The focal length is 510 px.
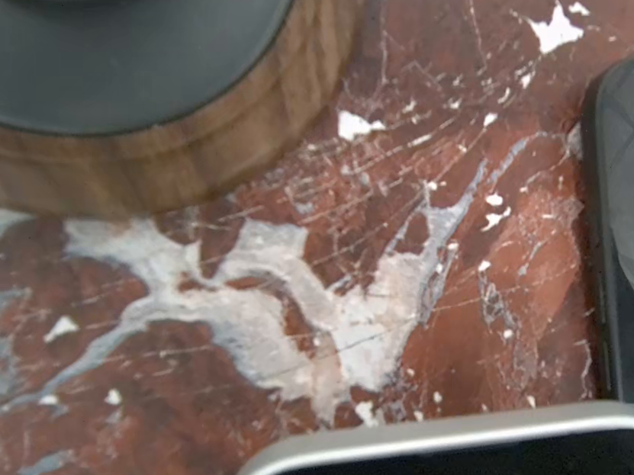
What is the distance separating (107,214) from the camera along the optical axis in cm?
10.1

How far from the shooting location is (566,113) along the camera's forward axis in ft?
0.352

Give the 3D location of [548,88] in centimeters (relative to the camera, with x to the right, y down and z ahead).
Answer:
(5.1, -3.1, 10.8)

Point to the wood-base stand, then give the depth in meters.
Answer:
(74,94), 0.096 meters

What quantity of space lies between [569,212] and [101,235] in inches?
3.59

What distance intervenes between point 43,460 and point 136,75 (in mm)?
63

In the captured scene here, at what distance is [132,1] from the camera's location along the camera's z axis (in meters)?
0.096

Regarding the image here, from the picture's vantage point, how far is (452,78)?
107 mm

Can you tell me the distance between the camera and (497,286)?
0.344 feet

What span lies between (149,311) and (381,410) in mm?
46

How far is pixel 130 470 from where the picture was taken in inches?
4.03

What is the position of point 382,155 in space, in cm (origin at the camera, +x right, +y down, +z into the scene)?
(1.4, -1.5, 10.6)

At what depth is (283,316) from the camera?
10.4 cm

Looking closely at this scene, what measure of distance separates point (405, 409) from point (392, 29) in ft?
0.238

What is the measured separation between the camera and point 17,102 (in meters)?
0.097
